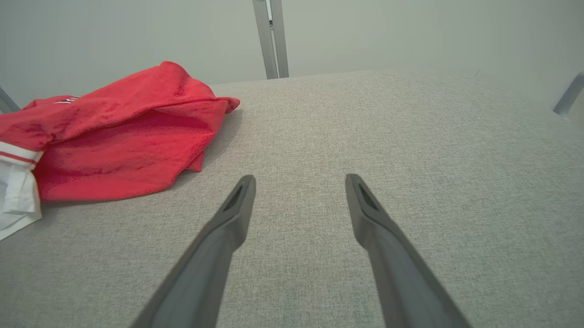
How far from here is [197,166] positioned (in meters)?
0.26

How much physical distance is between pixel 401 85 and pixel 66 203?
0.49 meters

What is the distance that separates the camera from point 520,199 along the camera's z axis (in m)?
0.20

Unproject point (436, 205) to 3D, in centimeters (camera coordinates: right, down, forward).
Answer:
(13.3, 3.9, 20.4)

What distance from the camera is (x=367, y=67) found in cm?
72.0

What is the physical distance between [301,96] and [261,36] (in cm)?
41.7

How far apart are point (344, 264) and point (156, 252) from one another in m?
0.16

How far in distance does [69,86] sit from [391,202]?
108.1 cm

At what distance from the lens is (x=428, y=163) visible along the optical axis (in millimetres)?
239

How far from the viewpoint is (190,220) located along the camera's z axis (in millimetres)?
213

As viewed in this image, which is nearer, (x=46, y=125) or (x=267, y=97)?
(x=46, y=125)

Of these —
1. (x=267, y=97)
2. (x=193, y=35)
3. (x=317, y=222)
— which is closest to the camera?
(x=317, y=222)

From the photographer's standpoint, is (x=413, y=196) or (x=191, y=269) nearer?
(x=191, y=269)

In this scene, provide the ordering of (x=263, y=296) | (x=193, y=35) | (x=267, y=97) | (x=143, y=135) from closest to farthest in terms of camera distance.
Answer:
(x=263, y=296) < (x=143, y=135) < (x=267, y=97) < (x=193, y=35)

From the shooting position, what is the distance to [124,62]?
0.71 metres

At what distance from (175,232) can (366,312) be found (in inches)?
6.80

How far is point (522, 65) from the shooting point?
68.8 centimetres

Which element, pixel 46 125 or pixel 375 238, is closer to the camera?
pixel 375 238

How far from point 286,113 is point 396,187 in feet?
0.60

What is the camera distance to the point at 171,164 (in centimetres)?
23.7

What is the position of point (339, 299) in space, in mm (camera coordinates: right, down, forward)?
(35, 100, 164)

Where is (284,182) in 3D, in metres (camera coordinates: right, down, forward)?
(-0.007, 0.020, 0.234)

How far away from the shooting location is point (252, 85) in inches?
17.14
